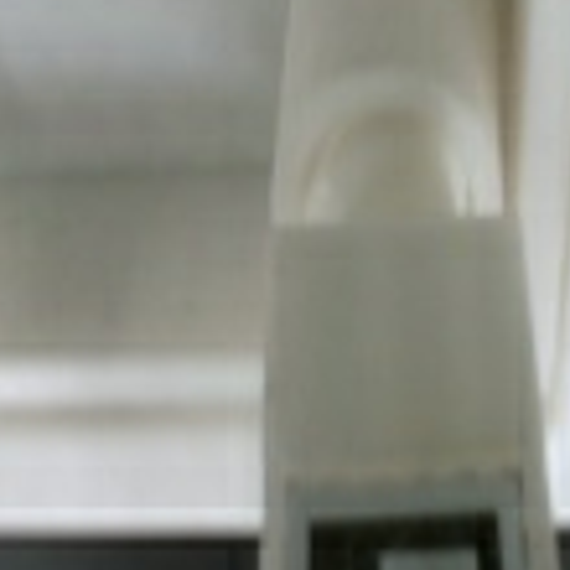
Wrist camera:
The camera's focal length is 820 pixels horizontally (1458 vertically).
> I want to know how far the point at (401, 69) is from the point at (251, 49). Report lengths in cm. No need to be exact. Number only.
4
> What's the z-distance of the point at (147, 401) from the camera, in cm? No need to be exact. Number only.
14
> Tell which is farther away: the point at (251, 49) or the point at (401, 69).
point at (251, 49)
> How far is the point at (199, 199) located from the point at (147, 401), in cm? No need to be exact. Number only.
2
> the depth at the point at (199, 199), in cm? No need to be exact. Number only.
15
> What's the camera depth reading for the point at (95, 49), in cm? No need to be exact. Number only.
14
> Please determine how far apart the point at (261, 292) and the point at (95, 49) are. Report lengths in cm. No need to be exact. Number only.
4
